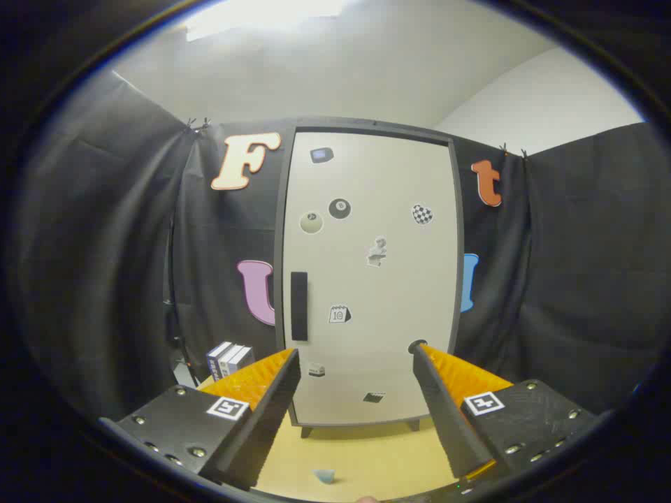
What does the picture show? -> A gripper with black and orange fingers faces a pale cabinet door decorated with small stickers or magnets, with colourful letters and black curtains around it.
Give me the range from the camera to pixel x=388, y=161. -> About 43 centimetres
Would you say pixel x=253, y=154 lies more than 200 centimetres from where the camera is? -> No
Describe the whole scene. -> A pale cabinet door in a dark frame stands in front of black curtains, with several small stickers or magnets on it and colourful letters on either side. The cabinet stands on short legs above a yellowish surface, with a few small items around it. Two black and orange gripper fingers reach in from the bottom of the view.
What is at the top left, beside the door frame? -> A cream letter F with an orange edge
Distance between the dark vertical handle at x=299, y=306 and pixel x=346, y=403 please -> About 29 centimetres
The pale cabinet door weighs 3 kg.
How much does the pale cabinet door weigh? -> The pale cabinet door weighs 3 kg.
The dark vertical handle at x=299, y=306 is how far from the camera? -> About 41 centimetres
